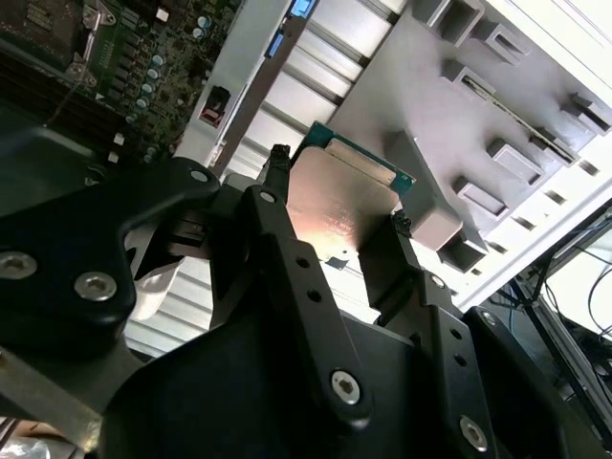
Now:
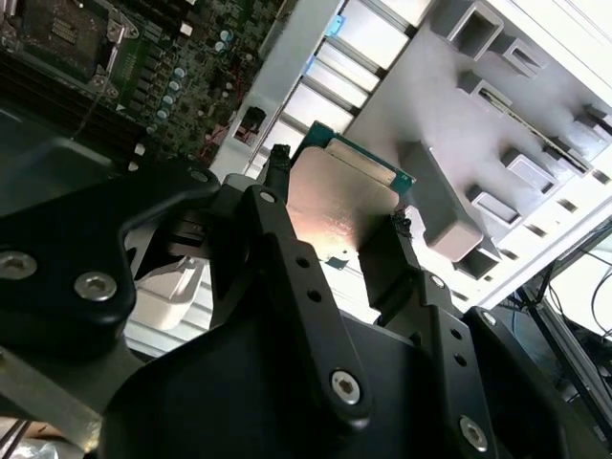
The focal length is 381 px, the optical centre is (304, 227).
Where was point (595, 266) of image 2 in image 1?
[592, 264]
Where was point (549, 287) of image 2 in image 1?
[545, 285]
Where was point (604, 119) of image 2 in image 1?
[590, 107]
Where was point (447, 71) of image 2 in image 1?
[430, 59]
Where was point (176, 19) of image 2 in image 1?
[152, 4]
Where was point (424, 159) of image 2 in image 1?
[408, 149]
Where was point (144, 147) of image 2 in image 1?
[124, 137]
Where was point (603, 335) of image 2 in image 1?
[601, 333]
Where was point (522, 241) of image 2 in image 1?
[510, 234]
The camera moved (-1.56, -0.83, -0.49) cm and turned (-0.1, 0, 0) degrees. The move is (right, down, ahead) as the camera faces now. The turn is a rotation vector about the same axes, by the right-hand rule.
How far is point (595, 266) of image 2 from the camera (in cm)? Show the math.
Match in image 1: (592, 264)
Lens distortion: small
Corrected for the turn = (592, 264) rotated by (0.1, 0, 0) degrees = (592, 263)
Parallax in x = 592 − 595 = -3 px, too small to triangulate
Depth ≈ 132.5 cm
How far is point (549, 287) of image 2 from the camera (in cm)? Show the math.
Match in image 1: (545, 285)
Lens distortion: small
Corrected for the turn = (545, 285) rotated by (0.1, 0, 0) degrees = (545, 284)
Parallax in x = 545 − 549 = -4 px, too small to triangulate
Depth ≈ 136.1 cm
